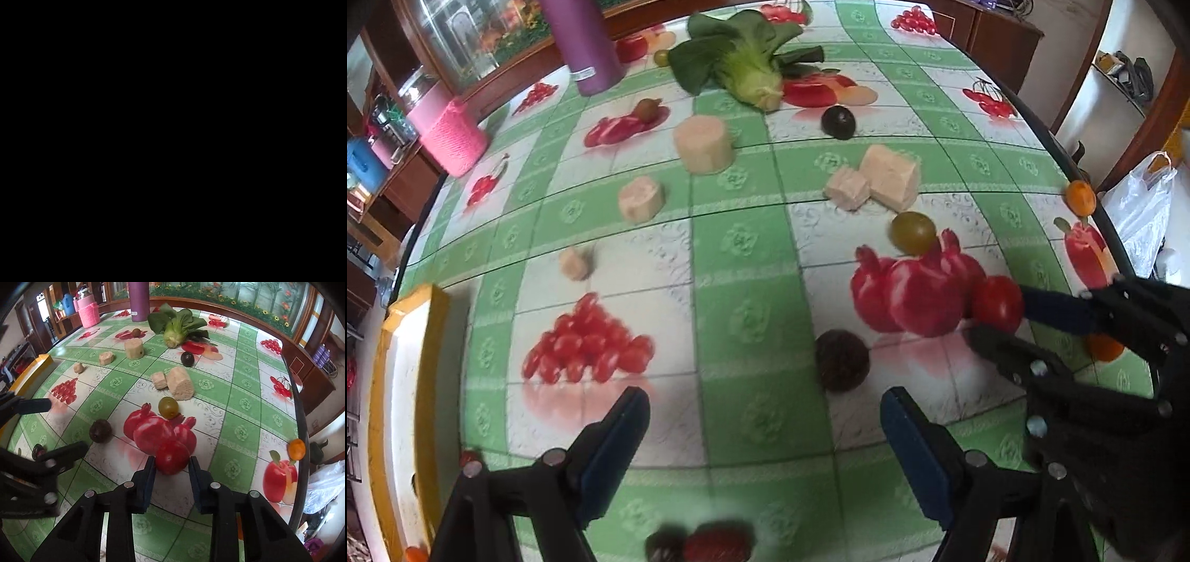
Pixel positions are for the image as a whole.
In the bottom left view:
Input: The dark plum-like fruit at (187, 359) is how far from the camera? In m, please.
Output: 0.193 metres
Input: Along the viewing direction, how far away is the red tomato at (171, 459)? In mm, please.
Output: 103 millimetres
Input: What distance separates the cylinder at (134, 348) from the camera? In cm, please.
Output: 19.1 centimetres
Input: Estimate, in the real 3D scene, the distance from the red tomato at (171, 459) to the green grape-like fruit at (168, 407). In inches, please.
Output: 2.4 inches
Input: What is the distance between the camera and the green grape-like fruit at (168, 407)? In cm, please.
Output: 14.4 centimetres
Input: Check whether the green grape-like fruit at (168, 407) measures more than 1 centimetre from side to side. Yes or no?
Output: yes
